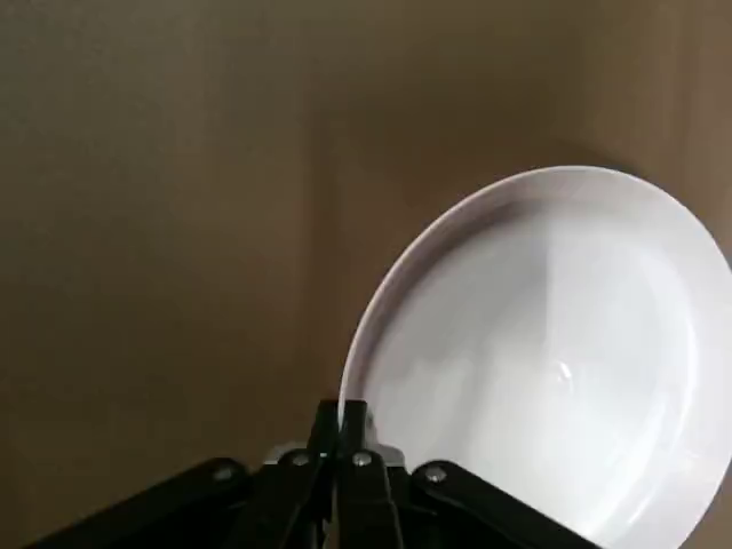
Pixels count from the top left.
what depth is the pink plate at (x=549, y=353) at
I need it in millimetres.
Maybe 181 millimetres.
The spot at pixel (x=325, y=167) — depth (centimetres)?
Looks like 15.5 centimetres.
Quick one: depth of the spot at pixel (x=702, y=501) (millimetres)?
It's roughly 187 millimetres from the lens.
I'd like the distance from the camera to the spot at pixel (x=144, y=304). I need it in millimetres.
144 millimetres.
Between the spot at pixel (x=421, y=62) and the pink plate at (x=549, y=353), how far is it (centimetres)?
The distance is about 12.4 centimetres.
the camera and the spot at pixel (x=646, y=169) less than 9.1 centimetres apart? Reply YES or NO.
NO.
